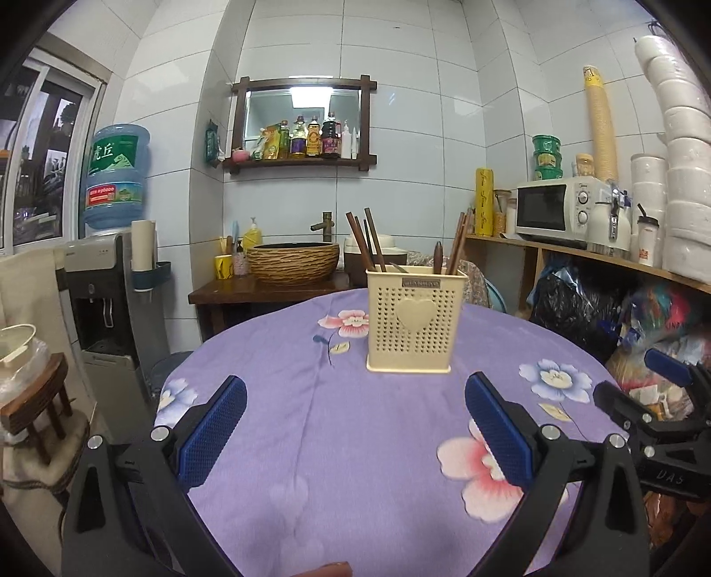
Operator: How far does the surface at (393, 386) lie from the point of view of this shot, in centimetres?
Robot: 36.8 centimetres
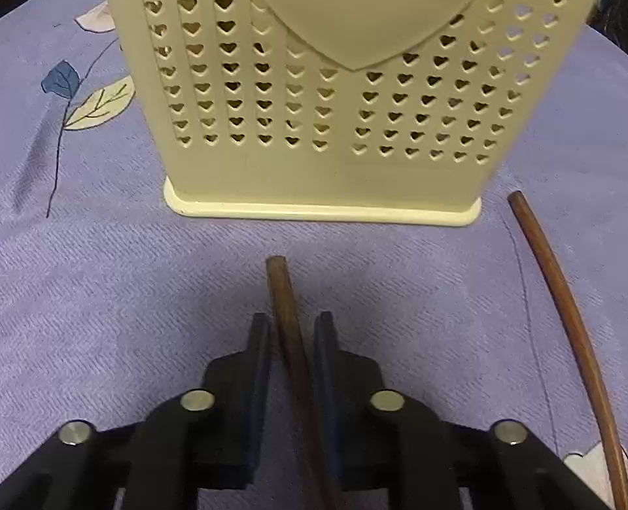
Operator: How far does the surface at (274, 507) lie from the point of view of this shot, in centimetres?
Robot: 10.2 centimetres
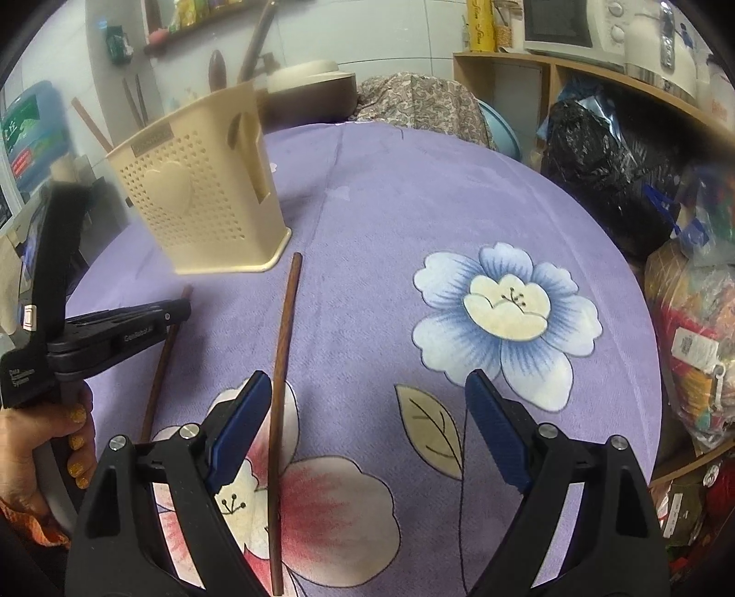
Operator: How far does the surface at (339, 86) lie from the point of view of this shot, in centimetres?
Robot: 56.4 centimetres
